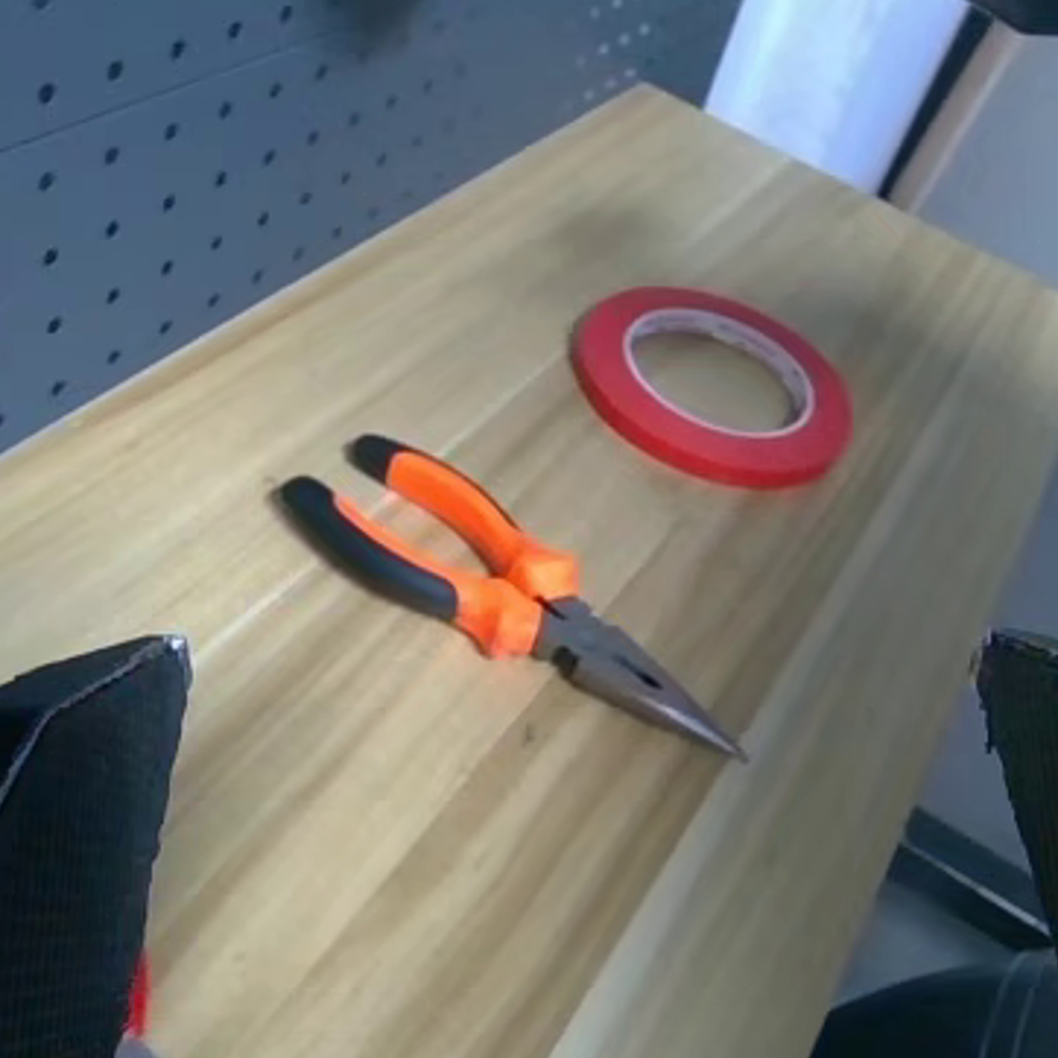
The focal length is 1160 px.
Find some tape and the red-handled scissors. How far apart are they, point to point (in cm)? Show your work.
Tape: at (781, 457), depth ≈ 43.1 cm
Red-handled scissors: at (521, 609), depth ≈ 34.0 cm
Difference in the image plane ≈ 11.4 cm
Depth difference = 43.1 − 34.0 = 9.1 cm
Total distance = √(difference in the image plane² + depth difference²) = √(11.4² + 9.1²) = 14.6 cm
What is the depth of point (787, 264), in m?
0.550
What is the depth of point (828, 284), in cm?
54.6
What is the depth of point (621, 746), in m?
0.332
